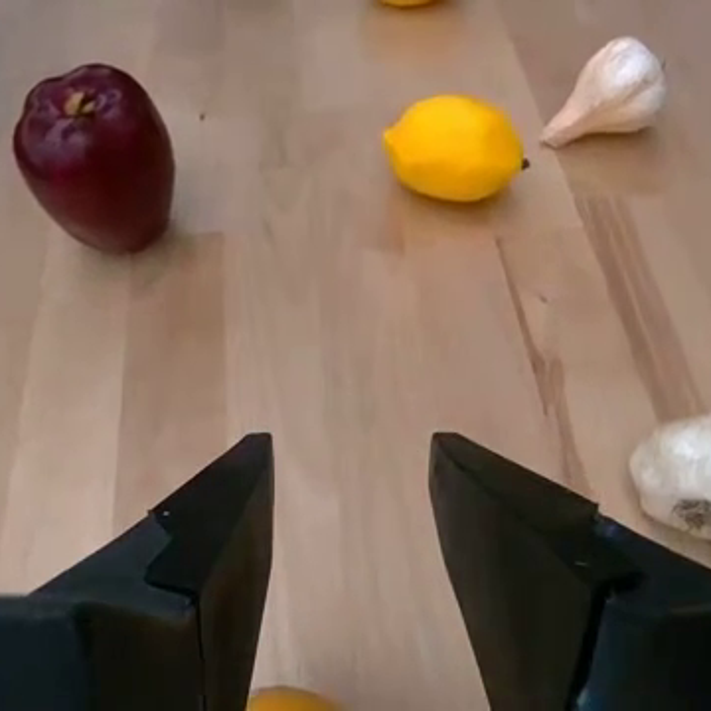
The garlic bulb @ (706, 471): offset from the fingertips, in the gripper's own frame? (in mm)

Right 133 mm, down 56 mm, forward 100 mm.

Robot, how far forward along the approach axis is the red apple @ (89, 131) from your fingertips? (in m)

~0.194 m.

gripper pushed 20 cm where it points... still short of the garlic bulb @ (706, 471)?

No.

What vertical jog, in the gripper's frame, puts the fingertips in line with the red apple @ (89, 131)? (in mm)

Up 55 mm.

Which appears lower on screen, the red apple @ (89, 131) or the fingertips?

The fingertips.

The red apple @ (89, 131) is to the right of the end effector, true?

No.

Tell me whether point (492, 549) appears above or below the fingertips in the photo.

Below.

